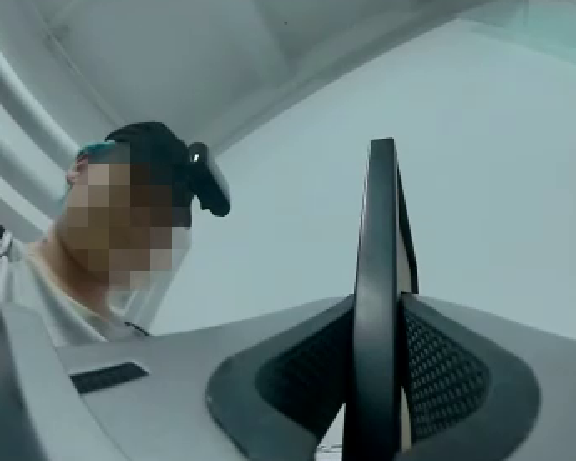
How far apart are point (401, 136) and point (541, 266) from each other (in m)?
0.666

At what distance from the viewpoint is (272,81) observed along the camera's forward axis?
1.901m

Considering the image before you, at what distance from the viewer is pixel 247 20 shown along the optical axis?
1.513m

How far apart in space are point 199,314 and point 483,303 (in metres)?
0.907

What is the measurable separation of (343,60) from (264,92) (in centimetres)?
72.7

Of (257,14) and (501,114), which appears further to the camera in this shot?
(257,14)

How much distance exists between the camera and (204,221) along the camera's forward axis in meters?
1.228

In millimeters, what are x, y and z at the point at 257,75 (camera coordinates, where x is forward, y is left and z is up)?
(1857, 312, 1205)

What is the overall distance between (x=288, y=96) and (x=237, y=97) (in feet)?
1.364

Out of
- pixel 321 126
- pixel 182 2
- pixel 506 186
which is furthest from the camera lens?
pixel 182 2

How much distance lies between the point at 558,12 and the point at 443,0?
125.8cm

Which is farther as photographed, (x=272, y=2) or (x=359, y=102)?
(x=272, y=2)

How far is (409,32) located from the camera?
157.9 cm

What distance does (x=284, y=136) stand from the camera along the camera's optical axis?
49.14 inches

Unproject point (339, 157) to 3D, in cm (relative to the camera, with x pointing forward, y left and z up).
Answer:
(96.1, -19.6, 28.4)

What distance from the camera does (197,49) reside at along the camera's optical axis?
1622 millimetres

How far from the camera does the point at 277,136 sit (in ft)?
4.196

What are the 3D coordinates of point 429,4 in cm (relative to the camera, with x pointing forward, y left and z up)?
(158.0, -126.0, 225.3)

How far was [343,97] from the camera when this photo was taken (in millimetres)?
1169

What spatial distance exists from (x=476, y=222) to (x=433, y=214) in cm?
12.9

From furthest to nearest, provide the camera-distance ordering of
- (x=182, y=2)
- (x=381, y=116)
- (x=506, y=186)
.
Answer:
(x=182, y=2) > (x=381, y=116) > (x=506, y=186)

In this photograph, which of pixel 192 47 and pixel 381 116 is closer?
pixel 381 116

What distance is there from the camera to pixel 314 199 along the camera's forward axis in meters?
0.926
